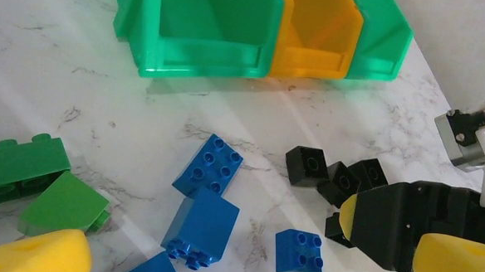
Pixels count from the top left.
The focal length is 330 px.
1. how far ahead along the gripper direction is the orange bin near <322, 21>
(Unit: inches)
13 in in the pointing direction.
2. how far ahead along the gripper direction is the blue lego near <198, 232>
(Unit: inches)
3 in in the pointing direction.
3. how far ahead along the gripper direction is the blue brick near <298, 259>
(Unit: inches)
4 in in the pointing direction.
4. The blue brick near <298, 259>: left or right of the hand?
Easy: right.
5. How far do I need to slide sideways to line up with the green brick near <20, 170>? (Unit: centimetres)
Should be 12 cm left.
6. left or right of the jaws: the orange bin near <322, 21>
Right!
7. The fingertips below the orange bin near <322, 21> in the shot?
Yes.
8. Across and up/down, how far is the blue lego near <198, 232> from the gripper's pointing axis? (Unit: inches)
You'd move 1 in left and 3 in down.
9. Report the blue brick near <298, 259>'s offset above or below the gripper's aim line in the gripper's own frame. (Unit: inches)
Shift 5 in down.
